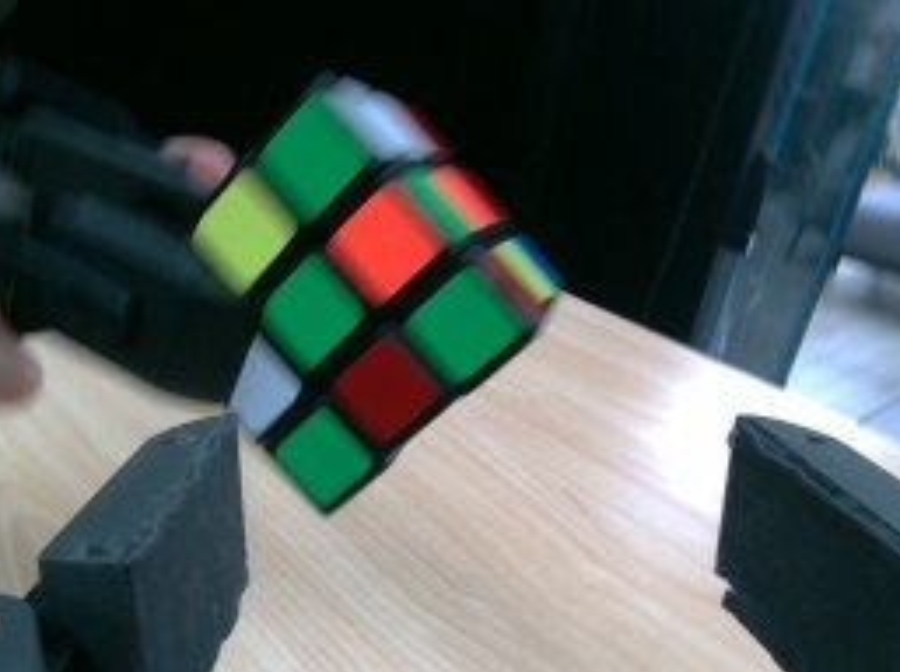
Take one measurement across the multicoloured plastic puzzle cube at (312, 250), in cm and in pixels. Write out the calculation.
Physical span ≈ 5.4 cm
Edge pixels: (239, 169), (449, 400)
Apparent span = √((449 − 239)² + (400 − 169)²) = 312 px
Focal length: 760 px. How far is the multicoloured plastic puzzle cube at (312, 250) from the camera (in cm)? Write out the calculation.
Depth = focal length × physical span / apparent span = 760 × 5.4 / 312 = 13.2 cm
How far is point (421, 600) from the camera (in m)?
0.30
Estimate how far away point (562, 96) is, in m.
1.35
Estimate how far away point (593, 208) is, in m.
1.42
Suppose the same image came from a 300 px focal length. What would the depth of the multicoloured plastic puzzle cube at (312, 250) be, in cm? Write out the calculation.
Depth = focal length × physical span / apparent span = 300 × 5.4 / 312 = 5.2 cm
